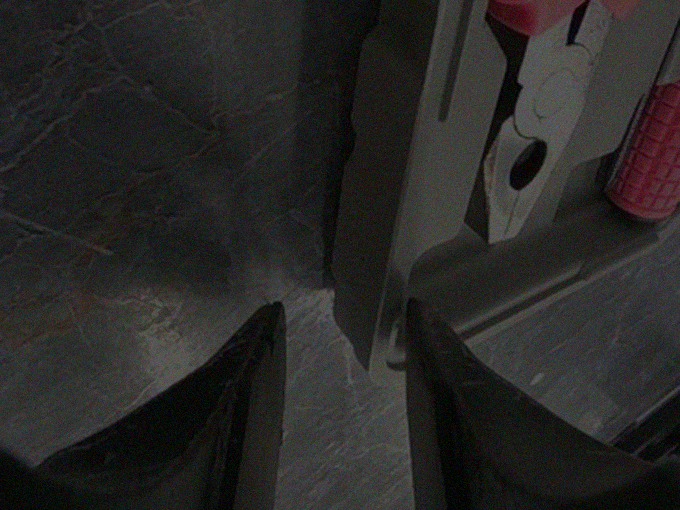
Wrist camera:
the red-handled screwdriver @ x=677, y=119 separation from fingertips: 0.10 m
